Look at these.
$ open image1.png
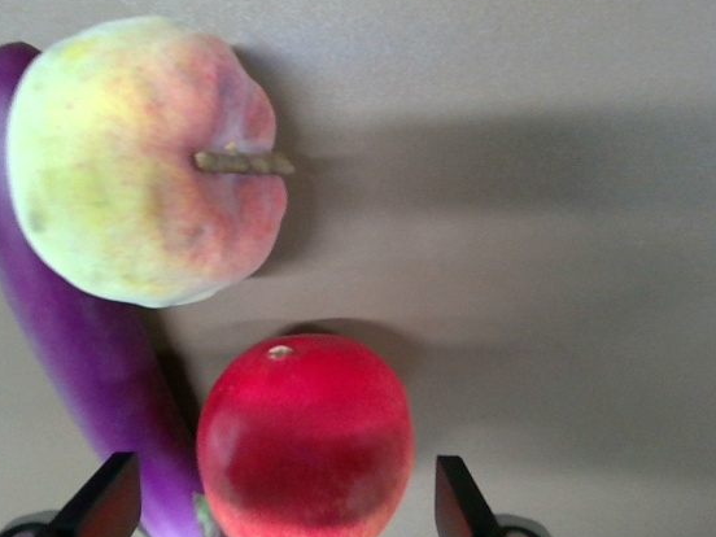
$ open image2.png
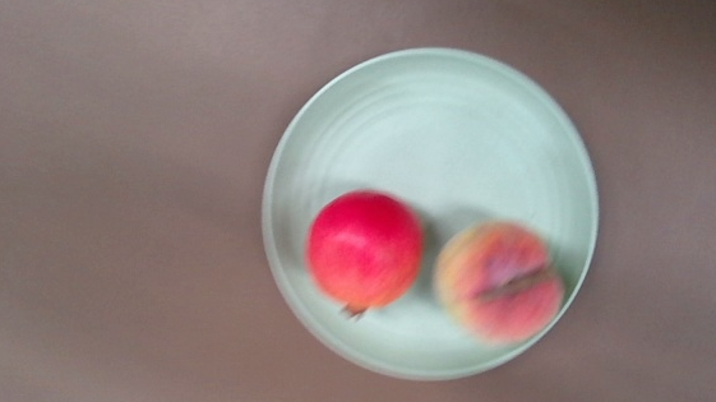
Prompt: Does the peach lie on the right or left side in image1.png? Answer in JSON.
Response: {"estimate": "left"}

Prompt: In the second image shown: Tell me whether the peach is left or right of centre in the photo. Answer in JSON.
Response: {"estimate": "right"}

